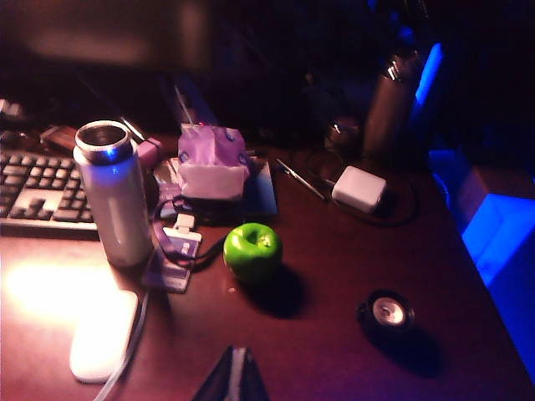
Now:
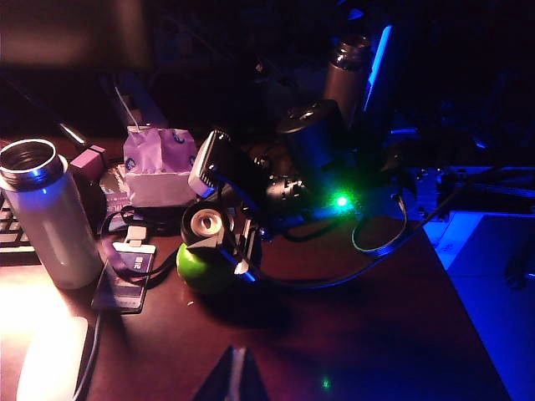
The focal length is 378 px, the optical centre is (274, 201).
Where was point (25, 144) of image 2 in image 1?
[101, 126]
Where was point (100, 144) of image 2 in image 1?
[157, 138]
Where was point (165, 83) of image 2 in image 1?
[217, 88]
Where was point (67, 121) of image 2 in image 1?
[127, 115]
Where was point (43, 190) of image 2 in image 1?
[113, 168]
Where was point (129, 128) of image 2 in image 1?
[183, 125]
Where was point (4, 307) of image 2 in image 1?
[62, 276]
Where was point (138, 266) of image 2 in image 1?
[185, 251]
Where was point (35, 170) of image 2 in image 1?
[108, 148]
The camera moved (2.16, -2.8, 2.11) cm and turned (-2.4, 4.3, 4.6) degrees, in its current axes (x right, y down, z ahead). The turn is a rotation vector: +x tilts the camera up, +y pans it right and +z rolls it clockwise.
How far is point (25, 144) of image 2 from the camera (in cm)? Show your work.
Match in image 1: (101, 126)
Lens distortion: small
With the camera's turn undone = (101, 126) rotated by (2.4, -4.3, -4.6) degrees = (57, 122)
Disparity in x = 57 − 25 = 32 px
Pixels from centre = 57 − 274 = -217 px
Depth = (focal length × move right − pixels from centre × move ahead) / disparity = (378 × 2.16 − (-217) × 2.11) / 32 = (816.48 − (-457.87)) / 32 = 1274.35 / 32 = 39.8 cm
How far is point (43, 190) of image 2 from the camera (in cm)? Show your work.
Match in image 1: (113, 168)
Lens distortion: small
With the camera's turn undone = (113, 168) rotated by (2.4, -4.3, -4.6) degrees = (75, 165)
Disparity in x = 75 − 43 = 32 px
Pixels from centre = 75 − 274 = -199 px
Depth = (focal length × move right − pixels from centre × move ahead) / disparity = (378 × 2.16 − (-199) × 2.11) / 32 = (816.48 − (-419.89)) / 32 = 1236.37 / 32 = 38.6 cm
